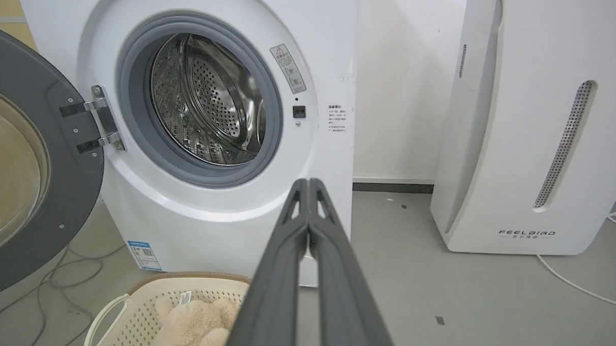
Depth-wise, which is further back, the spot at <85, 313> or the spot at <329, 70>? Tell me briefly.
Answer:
Probably the spot at <85, 313>.
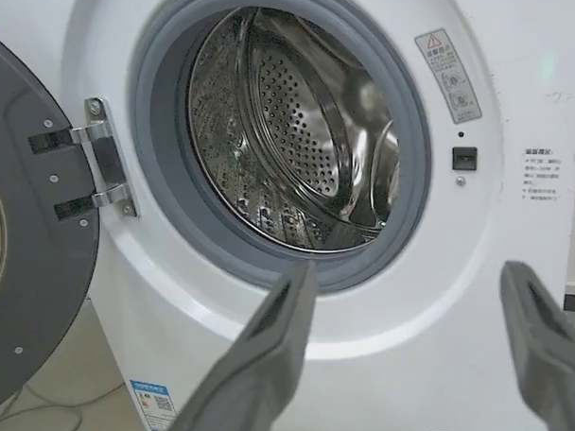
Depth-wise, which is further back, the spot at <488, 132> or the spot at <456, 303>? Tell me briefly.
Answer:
Probably the spot at <456, 303>.
